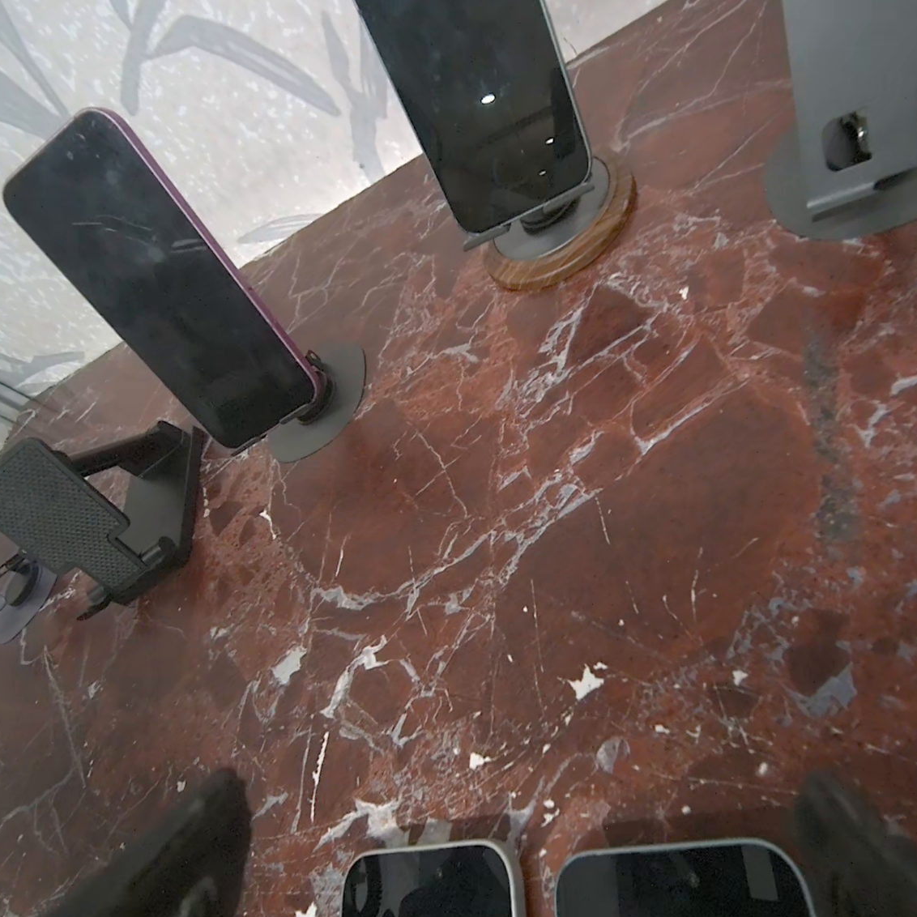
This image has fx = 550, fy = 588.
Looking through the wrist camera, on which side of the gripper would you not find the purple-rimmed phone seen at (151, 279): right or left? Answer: right
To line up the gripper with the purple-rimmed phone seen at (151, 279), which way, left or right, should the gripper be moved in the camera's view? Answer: left
